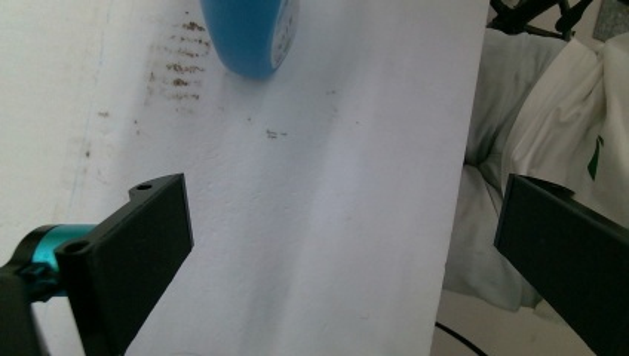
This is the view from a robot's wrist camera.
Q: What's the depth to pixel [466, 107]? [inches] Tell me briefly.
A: The distance from the camera to pixel [466, 107] is 10.9 in.
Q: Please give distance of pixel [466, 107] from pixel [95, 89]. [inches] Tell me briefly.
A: The actual distance between pixel [466, 107] and pixel [95, 89] is close to 11.7 in.
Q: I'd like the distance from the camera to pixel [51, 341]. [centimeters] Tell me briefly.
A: The camera sees pixel [51, 341] at a depth of 23.1 cm.
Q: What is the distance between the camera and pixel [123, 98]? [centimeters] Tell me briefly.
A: Looking through the camera, pixel [123, 98] is about 24.2 cm away.
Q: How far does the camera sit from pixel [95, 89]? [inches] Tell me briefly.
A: From where the picture was taken, pixel [95, 89] is about 9.4 in away.
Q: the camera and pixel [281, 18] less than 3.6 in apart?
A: no
